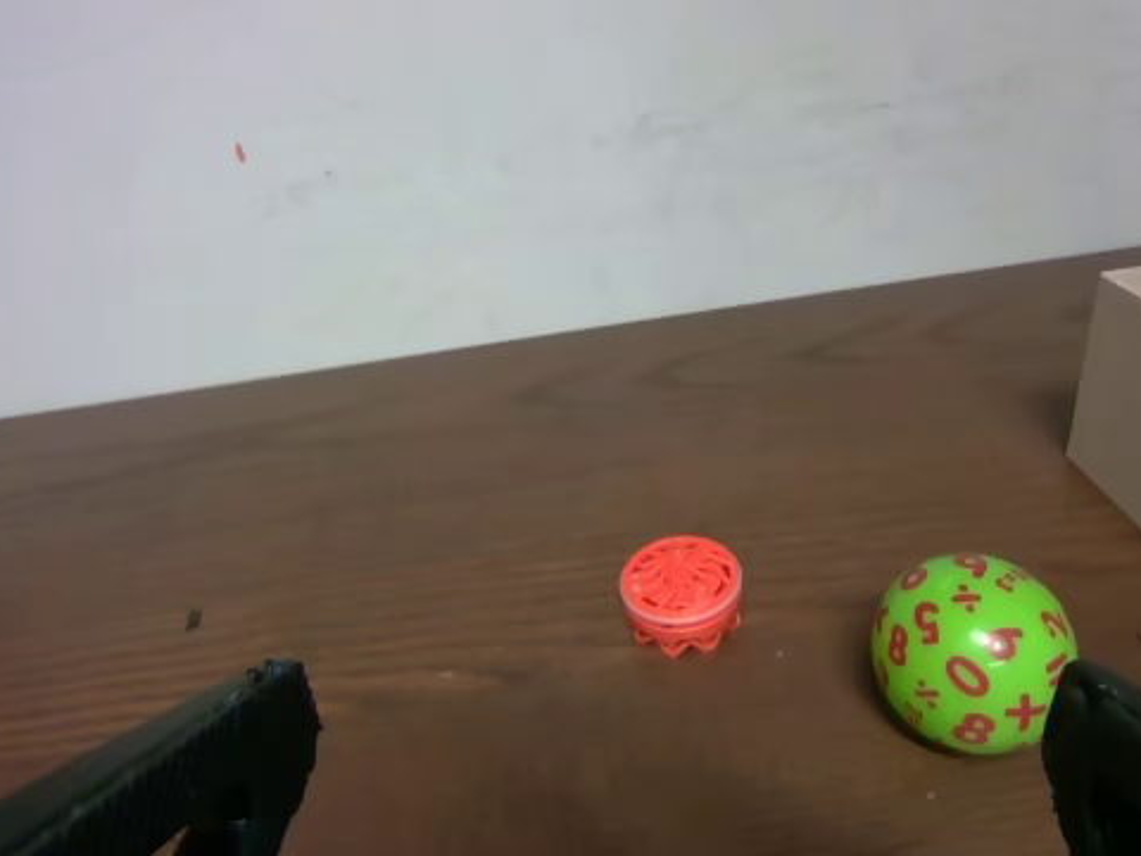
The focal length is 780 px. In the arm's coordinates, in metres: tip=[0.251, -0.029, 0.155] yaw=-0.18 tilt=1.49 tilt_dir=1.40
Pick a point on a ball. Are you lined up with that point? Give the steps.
Ball: at (973, 652)
Where the gripper would land if it went straight down: below the picture
Error right in the picture: about 0.083 m
Error up in the picture: about 0.103 m
Picture right, in the arm's axes = (cos(yaw), sin(yaw)) = (cos(-0.18), sin(-0.18)) = (0.984, -0.179)
Picture up, in the arm's axes = (-sin(yaw), cos(yaw)) = (0.179, 0.984)
Move = error right * picture right + error up * picture up = 0.083 * (0.984, -0.179) + 0.103 * (0.179, 0.984) = (0.100, 0.086) m
Target = tip + move = (0.251, -0.029) + (0.100, 0.086) = (0.351, 0.057) m
Distance to move = sqrt(0.100^2 + 0.086^2) = 0.132 m
Lined up (within 0.02 m)? 0.132 >= 0.02, so no
